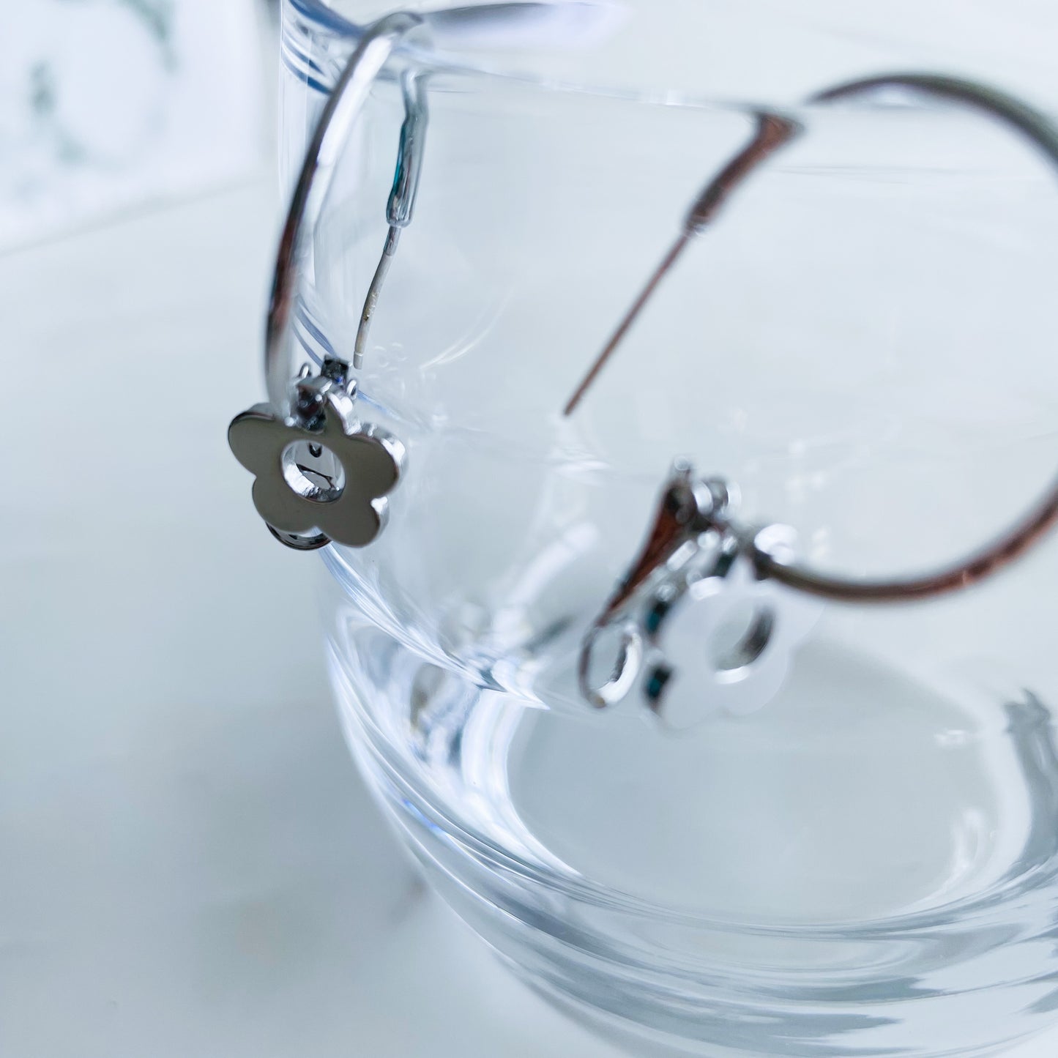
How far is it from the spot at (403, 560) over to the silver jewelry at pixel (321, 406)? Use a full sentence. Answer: The distance from the spot at (403, 560) to the silver jewelry at pixel (321, 406) is 0.9in.
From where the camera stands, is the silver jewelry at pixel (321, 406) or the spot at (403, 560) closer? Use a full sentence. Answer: Weighing the silver jewelry at pixel (321, 406) against the spot at (403, 560) for camera distance, the nearer is the silver jewelry at pixel (321, 406).
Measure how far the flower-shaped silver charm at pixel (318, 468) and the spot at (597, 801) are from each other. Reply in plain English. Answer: Straight-line distance, the flower-shaped silver charm at pixel (318, 468) to the spot at (597, 801): 1.3in.
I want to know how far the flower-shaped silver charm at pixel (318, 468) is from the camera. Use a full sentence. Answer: Looking through the camera, the flower-shaped silver charm at pixel (318, 468) is about 4.6in away.
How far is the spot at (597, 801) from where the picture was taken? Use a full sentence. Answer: The spot at (597, 801) lies at roughly 5.3in from the camera.
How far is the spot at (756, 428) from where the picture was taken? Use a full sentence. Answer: Along the camera's viewing axis, the spot at (756, 428) is 5.0in out.
